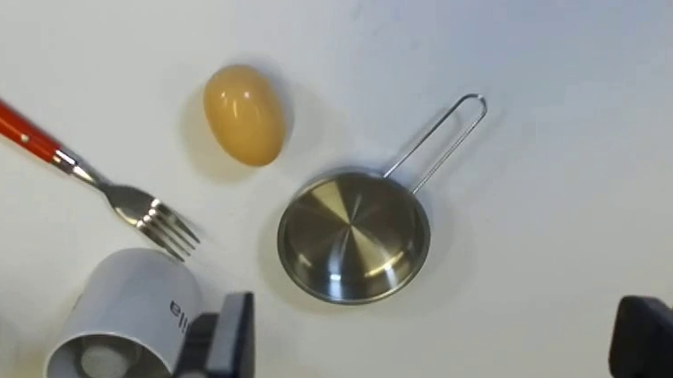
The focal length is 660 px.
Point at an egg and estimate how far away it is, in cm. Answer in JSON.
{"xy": [245, 116], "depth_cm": 37.6}
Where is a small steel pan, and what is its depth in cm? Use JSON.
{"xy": [353, 237], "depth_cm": 42.7}
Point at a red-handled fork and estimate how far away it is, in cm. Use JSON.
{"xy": [1, 118], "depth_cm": 40.5}
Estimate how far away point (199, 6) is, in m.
0.38
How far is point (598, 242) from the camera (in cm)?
45.1
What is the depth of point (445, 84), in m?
0.40
